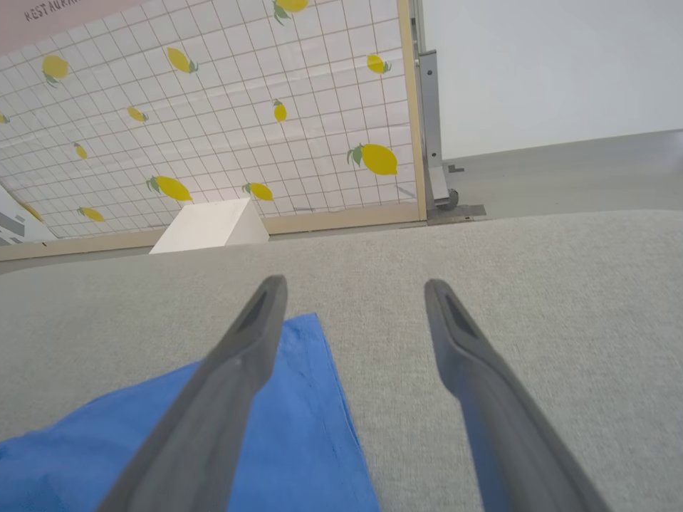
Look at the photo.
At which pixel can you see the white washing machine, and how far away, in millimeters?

The camera can't see the white washing machine from here.

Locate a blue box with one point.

I can't spot any blue box.

